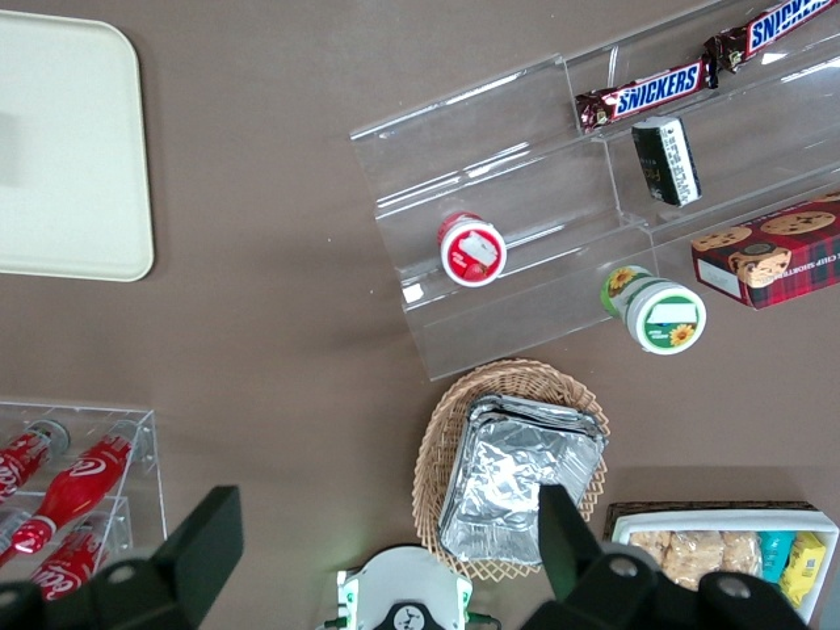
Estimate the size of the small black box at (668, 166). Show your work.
Actual size ~ 7.6 cm
Endpoints: (653, 117), (680, 205)
Apparent size = sqrt((680 - 653)**2 + (205 - 117)**2) = 92 px
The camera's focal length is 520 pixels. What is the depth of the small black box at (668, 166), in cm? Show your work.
Depth = focal length * actual size / apparent size = 520 * 7.6 / 92 = 43.0 cm
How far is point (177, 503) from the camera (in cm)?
67.2
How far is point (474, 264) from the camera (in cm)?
41.8
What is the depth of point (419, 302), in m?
0.577
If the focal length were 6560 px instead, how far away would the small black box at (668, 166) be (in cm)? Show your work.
Depth = focal length * actual size / apparent size = 6560 * 7.6 / 92 = 541.9 cm
